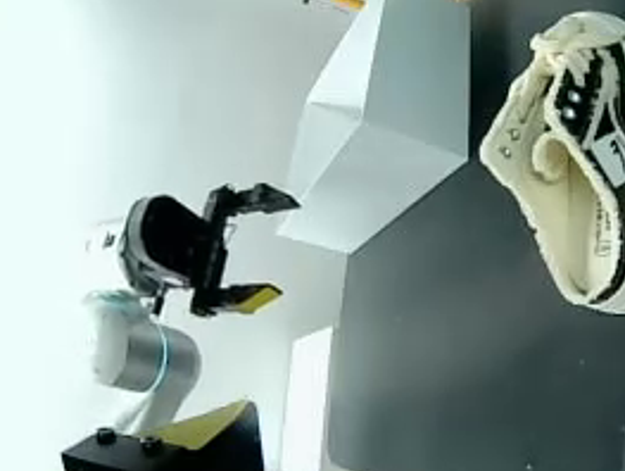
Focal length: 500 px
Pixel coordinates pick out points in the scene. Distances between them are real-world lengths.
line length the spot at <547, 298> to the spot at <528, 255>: 5 cm
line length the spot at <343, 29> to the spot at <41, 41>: 130 cm
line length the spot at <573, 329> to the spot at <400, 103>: 33 cm
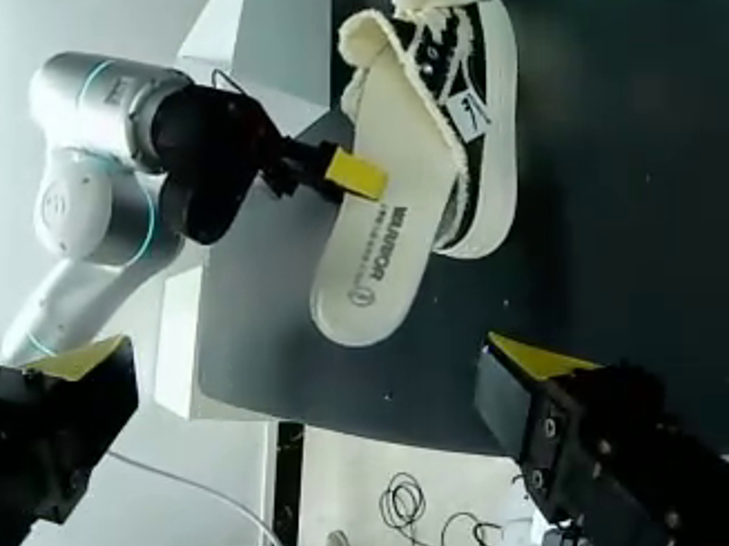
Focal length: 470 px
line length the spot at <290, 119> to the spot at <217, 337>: 38 cm
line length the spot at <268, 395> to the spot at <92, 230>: 32 cm
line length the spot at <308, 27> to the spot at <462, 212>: 42 cm
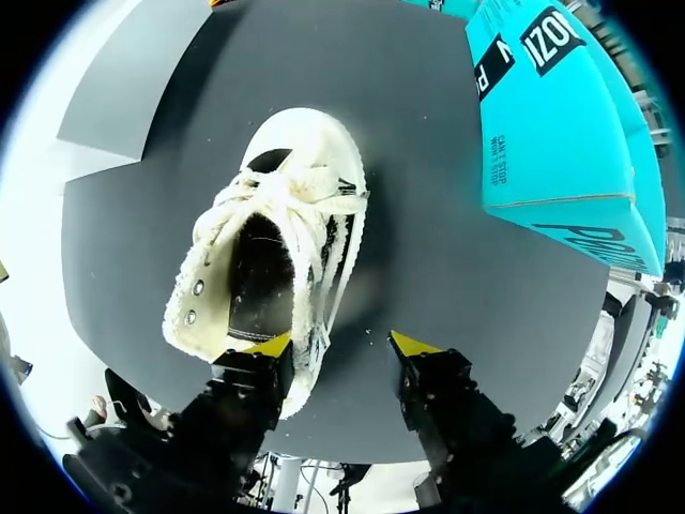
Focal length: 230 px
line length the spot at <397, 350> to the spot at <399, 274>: 10 cm
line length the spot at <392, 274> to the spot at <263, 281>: 11 cm
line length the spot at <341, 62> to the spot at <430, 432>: 28 cm
